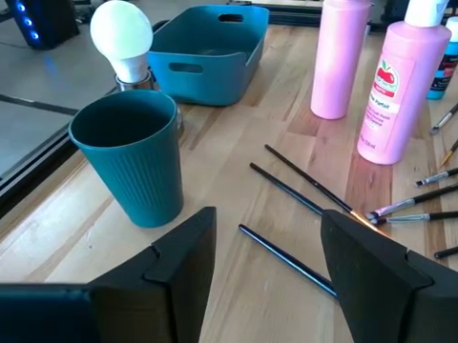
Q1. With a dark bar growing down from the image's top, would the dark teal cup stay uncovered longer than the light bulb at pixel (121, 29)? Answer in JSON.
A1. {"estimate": "yes"}

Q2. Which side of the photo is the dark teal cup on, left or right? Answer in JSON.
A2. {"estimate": "left"}

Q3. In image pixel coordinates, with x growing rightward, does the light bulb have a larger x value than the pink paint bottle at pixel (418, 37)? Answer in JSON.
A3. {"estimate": "no"}

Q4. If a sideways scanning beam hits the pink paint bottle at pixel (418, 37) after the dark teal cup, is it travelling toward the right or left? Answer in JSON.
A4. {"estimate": "right"}

